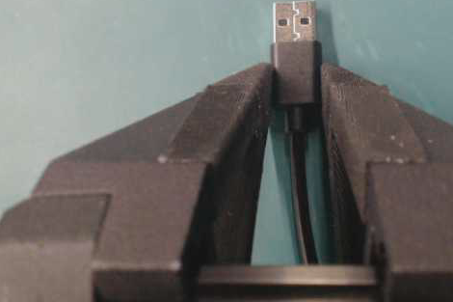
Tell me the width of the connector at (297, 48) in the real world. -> 1.1 centimetres
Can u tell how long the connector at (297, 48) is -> 2.4 centimetres
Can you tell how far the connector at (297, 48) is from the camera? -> 14.4 centimetres
